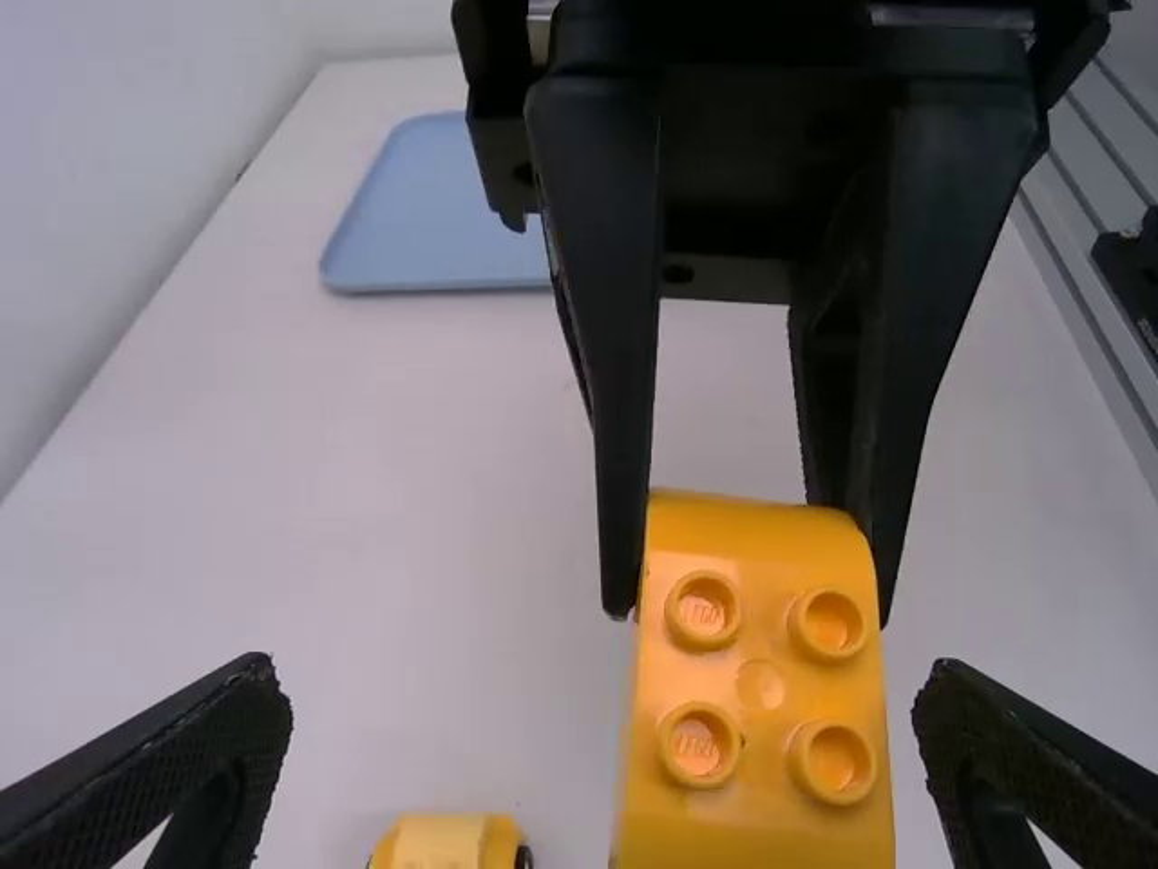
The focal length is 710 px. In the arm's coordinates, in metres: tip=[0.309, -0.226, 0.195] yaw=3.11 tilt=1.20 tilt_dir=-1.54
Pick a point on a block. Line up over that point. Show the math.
Block: at (760, 685)
Going straight down, the gripper lands: below the picture
Offset right in the picture ≈ 0.021 m
Offset up in the picture ≈ -0.002 m
Picture right, in the arm's axes = (cos(yaw), sin(yaw)) = (cos(3.11), sin(3.11)) = (-1.000, 0.032)
Picture up, in the arm's axes = (-sin(yaw), cos(yaw)) = (-0.032, -1.000)
Move = offset right × picture right + offset up × picture up = 0.021 × (-1.000, 0.032) + (-0.002) × (-0.032, -1.000) = (-0.021, 0.003) m
Target = tip + move = (0.309, -0.226) + (-0.021, 0.003) = (0.288, -0.223) m
Distance to move = √((-0.021)² + 0.003²) = 0.021 m
Lined up before the move (within 0.02 m)? 0.021 ≥ 0.02, so no
